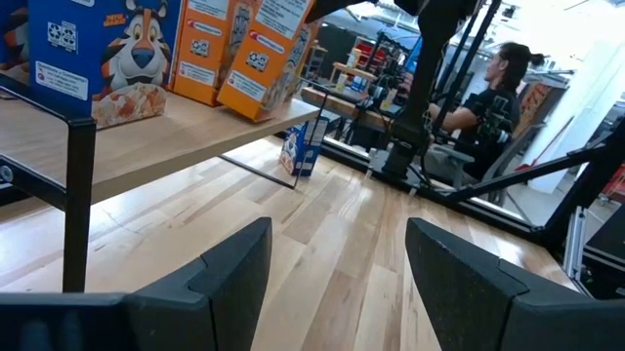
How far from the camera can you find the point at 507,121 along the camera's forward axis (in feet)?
5.456

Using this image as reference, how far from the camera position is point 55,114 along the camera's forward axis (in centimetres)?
12.4

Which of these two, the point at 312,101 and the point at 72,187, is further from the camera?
the point at 312,101

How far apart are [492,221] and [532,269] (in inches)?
6.14

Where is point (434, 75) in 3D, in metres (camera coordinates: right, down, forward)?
(0.227, -0.195, 0.597)

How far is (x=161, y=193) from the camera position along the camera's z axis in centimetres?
41.7

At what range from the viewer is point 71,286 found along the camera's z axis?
0.500ft

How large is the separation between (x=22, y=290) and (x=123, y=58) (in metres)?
0.200

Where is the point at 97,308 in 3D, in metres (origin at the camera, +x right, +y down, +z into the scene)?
(-0.024, 0.015, 0.035)

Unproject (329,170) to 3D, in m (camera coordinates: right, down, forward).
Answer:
(0.034, -0.018, 0.708)

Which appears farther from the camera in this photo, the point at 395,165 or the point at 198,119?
the point at 395,165

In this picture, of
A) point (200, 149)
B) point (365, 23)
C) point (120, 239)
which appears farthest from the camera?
point (365, 23)

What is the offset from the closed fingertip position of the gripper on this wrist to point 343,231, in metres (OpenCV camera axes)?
(0.033, 0.062, 0.369)

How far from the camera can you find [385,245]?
0.482m

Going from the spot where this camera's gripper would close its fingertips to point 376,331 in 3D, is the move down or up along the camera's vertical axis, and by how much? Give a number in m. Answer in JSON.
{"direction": "down", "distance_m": 0.137}

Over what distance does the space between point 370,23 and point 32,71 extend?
4.491m

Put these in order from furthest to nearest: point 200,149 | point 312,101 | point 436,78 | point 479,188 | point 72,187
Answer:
point 312,101 → point 479,188 → point 436,78 → point 200,149 → point 72,187

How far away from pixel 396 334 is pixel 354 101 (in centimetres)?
169.2

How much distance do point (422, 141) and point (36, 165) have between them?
2.137 ft

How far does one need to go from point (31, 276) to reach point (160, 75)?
0.196m

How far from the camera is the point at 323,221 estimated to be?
48.8 cm

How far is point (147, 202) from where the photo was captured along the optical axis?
39.0 cm

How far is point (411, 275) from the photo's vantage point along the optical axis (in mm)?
430

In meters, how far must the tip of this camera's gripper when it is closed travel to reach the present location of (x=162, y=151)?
0.138

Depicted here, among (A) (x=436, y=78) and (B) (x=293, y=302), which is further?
(A) (x=436, y=78)

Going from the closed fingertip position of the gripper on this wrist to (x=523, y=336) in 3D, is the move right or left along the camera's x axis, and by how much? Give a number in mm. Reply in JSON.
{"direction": "right", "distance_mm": 27}

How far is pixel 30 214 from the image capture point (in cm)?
31.1
